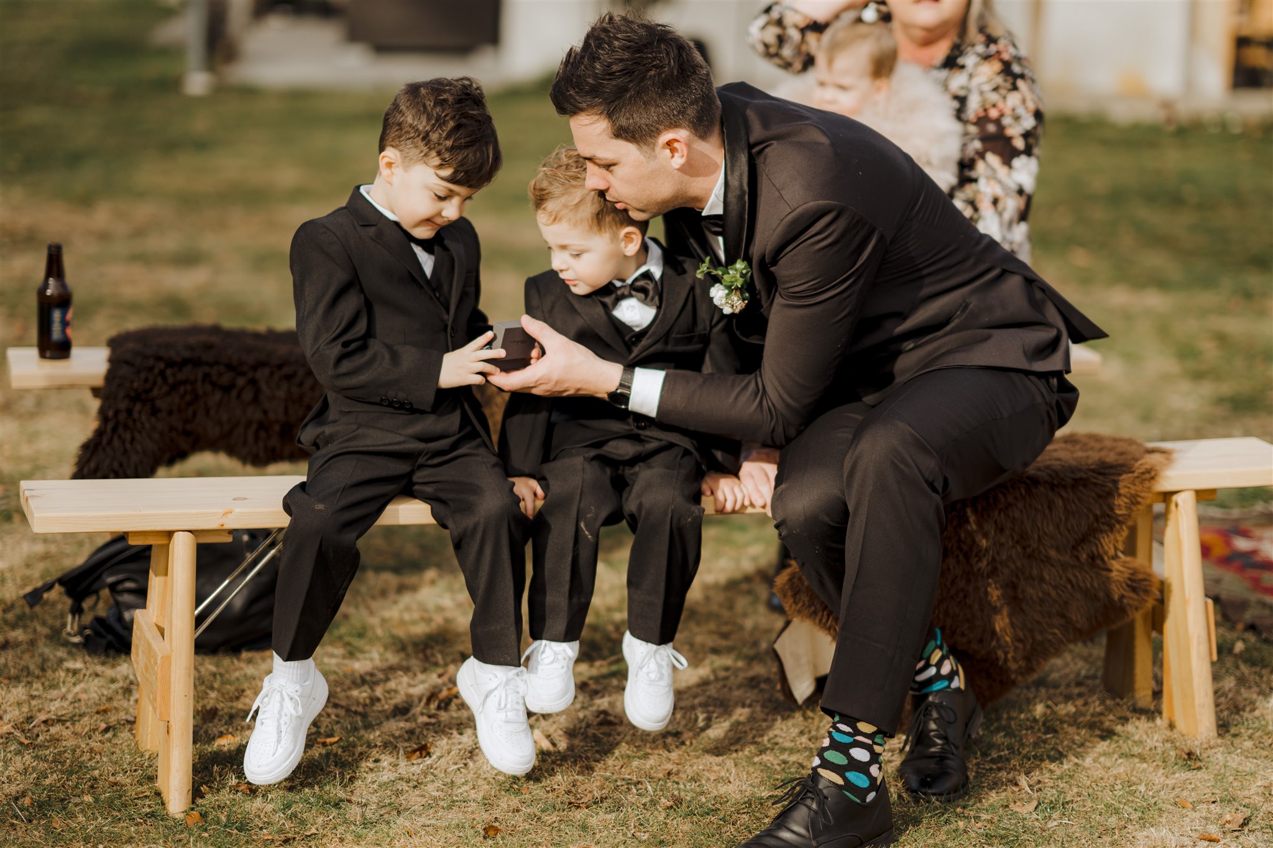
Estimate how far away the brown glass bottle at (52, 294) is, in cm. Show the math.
Endpoints: (54, 242), (54, 359)
True size: about 38.4 cm
Size in the image = 359 - 242 = 117 px
Focal length: about 1270 px
Depth = focal length * true size / size in the image = 1270 * 38.4 / 117 = 416.8 cm
